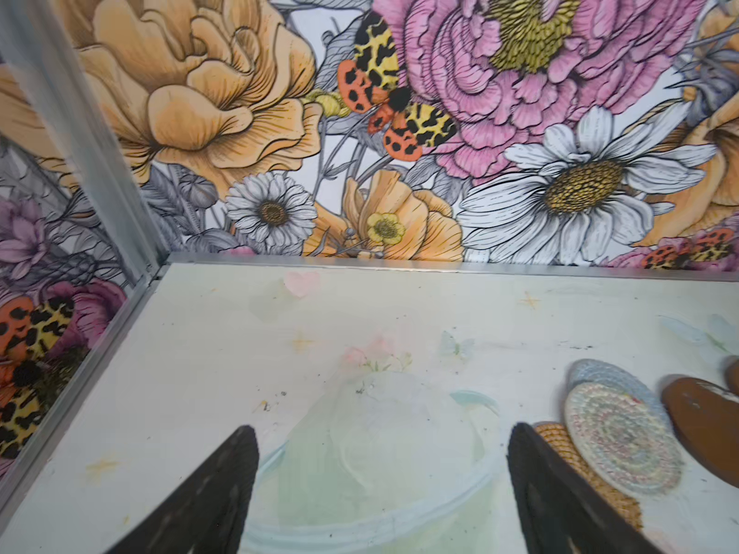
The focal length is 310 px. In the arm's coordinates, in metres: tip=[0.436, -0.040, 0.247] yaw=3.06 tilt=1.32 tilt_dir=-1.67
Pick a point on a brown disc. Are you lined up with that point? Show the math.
Brown disc: at (724, 435)
Where the gripper would land if lowered straight down: below the image
Offset right in the image ≈ 0.383 m
Offset up in the image ≈ 0.099 m
Image right, in the arm's axes = (cos(yaw), sin(yaw)) = (cos(3.06), sin(3.06)) = (-0.997, 0.082)
Image up, in the arm's axes = (-sin(yaw), cos(yaw)) = (-0.082, -0.997)
Move = offset right · image right + offset up · image up = 0.383 · (-0.997, 0.082) + 0.099 · (-0.082, -0.997) = (-0.390, -0.067) m
Goal = tip + move = (0.436, -0.040) + (-0.390, -0.067) = (0.046, -0.107) m
Length of the move = √((-0.390)² + (-0.067)²) = 0.396 m
Lined up (within 0.02 m)? 0.396 ≥ 0.02, so no
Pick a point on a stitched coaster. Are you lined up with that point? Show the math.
Stitched coaster: at (622, 439)
Where the gripper would land if lowered straight down: below the image
Offset right in the image ≈ 0.265 m
Offset up in the image ≈ 0.092 m
Image right, in the arm's axes = (cos(yaw), sin(yaw)) = (cos(3.06), sin(3.06)) = (-0.997, 0.082)
Image up, in the arm's axes = (-sin(yaw), cos(yaw)) = (-0.082, -0.997)
Move = offset right · image right + offset up · image up = 0.265 · (-0.997, 0.082) + 0.092 · (-0.082, -0.997) = (-0.272, -0.070) m
Goal = tip + move = (0.436, -0.040) + (-0.272, -0.070) = (0.164, -0.110) m
Length of the move = √((-0.272)² + (-0.070)²) = 0.281 m
Lined up (within 0.02 m)? 0.281 ≥ 0.02, so no
